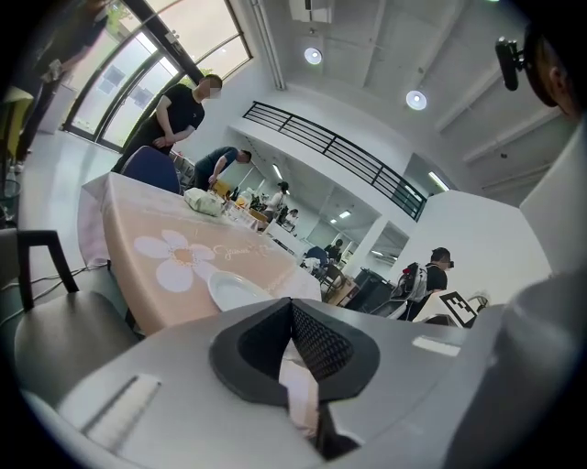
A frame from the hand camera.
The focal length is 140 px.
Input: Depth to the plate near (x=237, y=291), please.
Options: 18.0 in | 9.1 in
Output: 9.1 in
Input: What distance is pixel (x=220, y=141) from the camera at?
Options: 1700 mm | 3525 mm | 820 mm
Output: 3525 mm
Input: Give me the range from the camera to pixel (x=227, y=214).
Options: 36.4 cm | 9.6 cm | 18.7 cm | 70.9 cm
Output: 70.9 cm
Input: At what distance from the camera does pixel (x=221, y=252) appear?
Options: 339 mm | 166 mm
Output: 339 mm
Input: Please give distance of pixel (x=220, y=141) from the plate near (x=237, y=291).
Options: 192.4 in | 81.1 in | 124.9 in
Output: 192.4 in
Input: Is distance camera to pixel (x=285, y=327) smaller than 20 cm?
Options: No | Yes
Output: Yes
